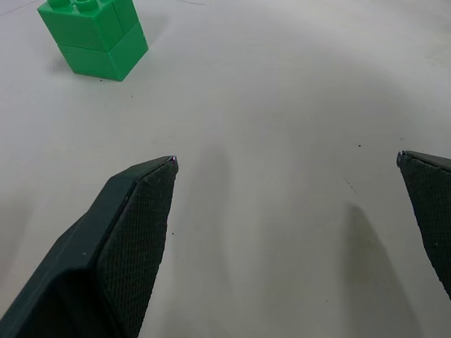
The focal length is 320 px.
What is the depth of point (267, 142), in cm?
14.7
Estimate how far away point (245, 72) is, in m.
0.179
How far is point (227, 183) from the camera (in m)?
0.134
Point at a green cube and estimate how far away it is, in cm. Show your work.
Location: (115, 63)
Edges: (70, 68), (146, 46)
Apparent size = sqrt((146 - 70)^2 + (68 - 46)^2) = 79 px
Actual size ≈ 4.4 cm
Depth = focal length * actual size / apparent size = 320 * 4.4 / 79 = 17.8 cm
